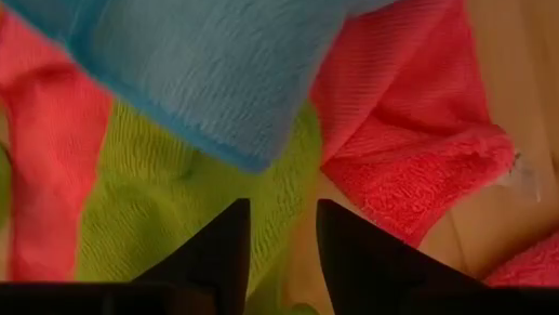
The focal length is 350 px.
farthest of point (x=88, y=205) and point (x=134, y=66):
point (x=88, y=205)
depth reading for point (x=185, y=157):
13.9 cm
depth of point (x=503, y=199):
17.1 cm
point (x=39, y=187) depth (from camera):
17.2 cm
